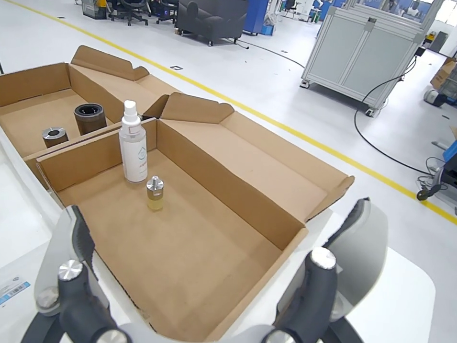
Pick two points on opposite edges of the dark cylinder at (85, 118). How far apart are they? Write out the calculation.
True size ≈ 5.1 cm
Edges: (76, 121), (104, 113)
Size in the image = sqrt((104 - 76)^2 + (121 - 113)^2) = 29 px
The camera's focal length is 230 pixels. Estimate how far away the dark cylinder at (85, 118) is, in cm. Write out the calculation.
Distance = focal length * true size / size in the image = 230 * 5.1 / 29 = 40.4 cm
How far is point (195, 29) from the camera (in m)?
3.37
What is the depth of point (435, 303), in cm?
96.5
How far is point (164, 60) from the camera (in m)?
2.62
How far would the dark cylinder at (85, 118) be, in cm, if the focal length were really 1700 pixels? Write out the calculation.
Distance = focal length * true size / size in the image = 1700 * 5.1 / 29 = 299.0 cm
